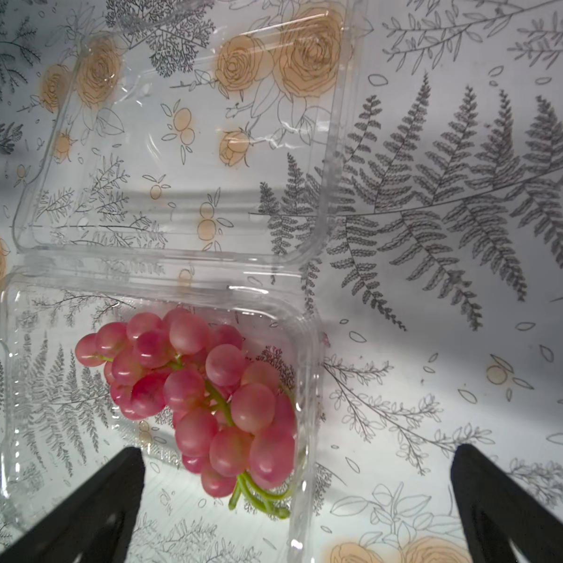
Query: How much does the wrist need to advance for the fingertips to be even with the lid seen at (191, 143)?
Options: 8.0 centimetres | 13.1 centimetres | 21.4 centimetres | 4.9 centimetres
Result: 13.1 centimetres
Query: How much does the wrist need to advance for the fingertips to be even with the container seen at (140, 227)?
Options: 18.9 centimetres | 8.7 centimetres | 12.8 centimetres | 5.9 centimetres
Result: 12.8 centimetres
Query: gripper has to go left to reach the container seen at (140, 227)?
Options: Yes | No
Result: Yes
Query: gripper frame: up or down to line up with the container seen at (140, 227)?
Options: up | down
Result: up
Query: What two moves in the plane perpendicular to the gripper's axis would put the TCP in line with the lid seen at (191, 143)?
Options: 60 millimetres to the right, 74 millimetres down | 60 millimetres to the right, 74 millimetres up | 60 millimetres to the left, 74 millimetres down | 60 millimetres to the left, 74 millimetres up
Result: 60 millimetres to the left, 74 millimetres up
